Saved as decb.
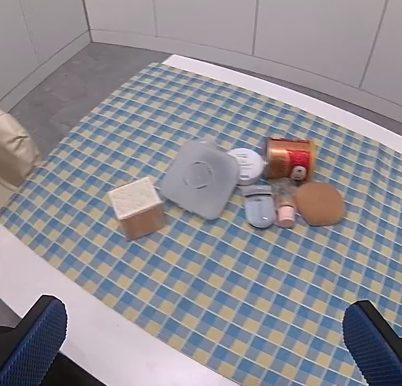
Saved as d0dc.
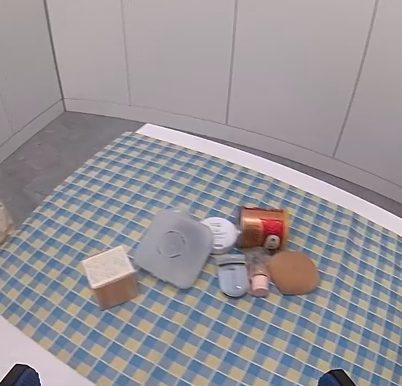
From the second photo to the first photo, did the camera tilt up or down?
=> down
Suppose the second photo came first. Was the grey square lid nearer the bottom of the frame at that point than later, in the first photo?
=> yes
